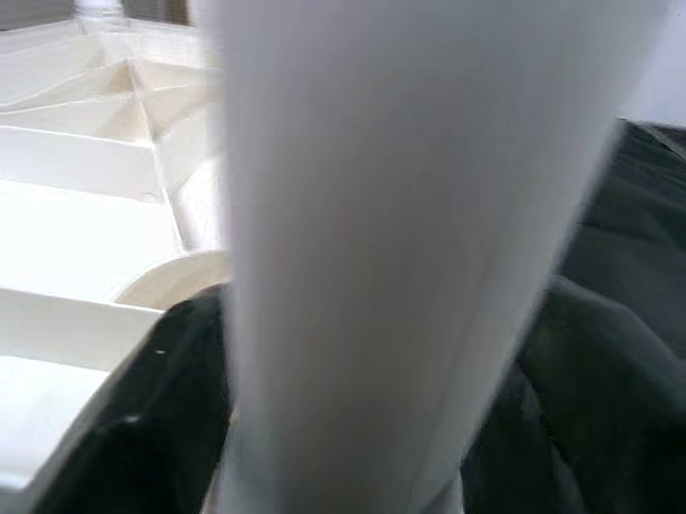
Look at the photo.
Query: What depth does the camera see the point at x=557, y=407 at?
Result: 67 millimetres
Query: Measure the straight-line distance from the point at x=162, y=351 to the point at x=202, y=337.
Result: 6 millimetres
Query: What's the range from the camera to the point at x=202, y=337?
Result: 66 millimetres
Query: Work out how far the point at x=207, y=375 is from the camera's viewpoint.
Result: 65 millimetres
